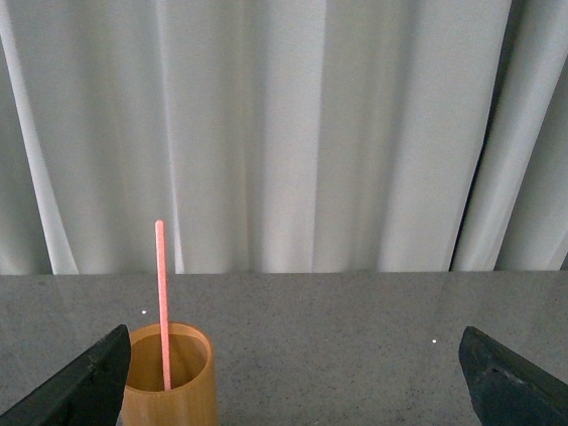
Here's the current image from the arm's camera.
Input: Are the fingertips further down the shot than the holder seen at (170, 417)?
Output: No.
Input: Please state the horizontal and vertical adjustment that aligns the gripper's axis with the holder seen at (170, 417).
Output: Left: 2.8in; down: 7.3in.
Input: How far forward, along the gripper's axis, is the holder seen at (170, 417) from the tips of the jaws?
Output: ~4.6in.
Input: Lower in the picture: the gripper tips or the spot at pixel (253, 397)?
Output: The spot at pixel (253, 397).
